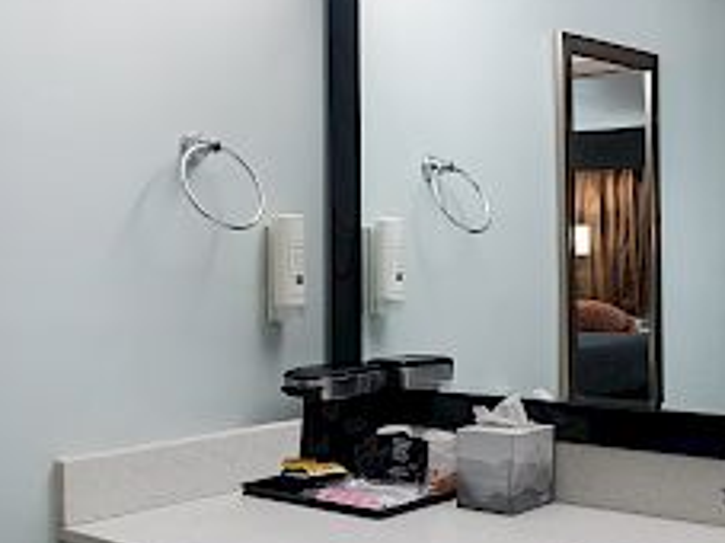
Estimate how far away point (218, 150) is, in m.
2.062
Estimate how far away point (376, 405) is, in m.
2.201
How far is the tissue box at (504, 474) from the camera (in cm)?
194.3
